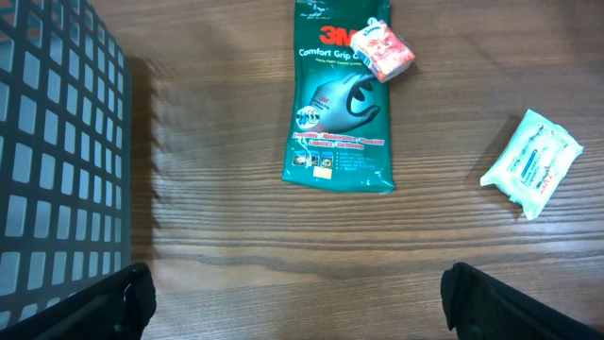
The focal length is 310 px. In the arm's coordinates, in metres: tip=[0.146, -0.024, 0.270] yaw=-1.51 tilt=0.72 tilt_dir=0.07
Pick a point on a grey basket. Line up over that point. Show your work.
Grey basket: at (66, 80)
Going straight down, the gripper lands at: (304, 260)
Error right in the picture ≈ -0.207 m
Error up in the picture ≈ 0.151 m
Picture right, in the arm's axes = (cos(yaw), sin(yaw)) = (cos(-1.51), sin(-1.51)) = (0.061, -0.998)
Picture up, in the arm's axes = (-sin(yaw), cos(yaw)) = (0.998, 0.061)
Move = error right × picture right + error up × picture up = -0.207 × (0.061, -0.998) + 0.151 × (0.998, 0.061) = (0.138, 0.216) m
Target = tip + move = (0.146, -0.024) + (0.138, 0.216) = (0.284, 0.192) m
Length of the move = √(0.138² + 0.216²) = 0.256 m
Already lined up (within 0.02 m)? 0.256 ≥ 0.02, so no
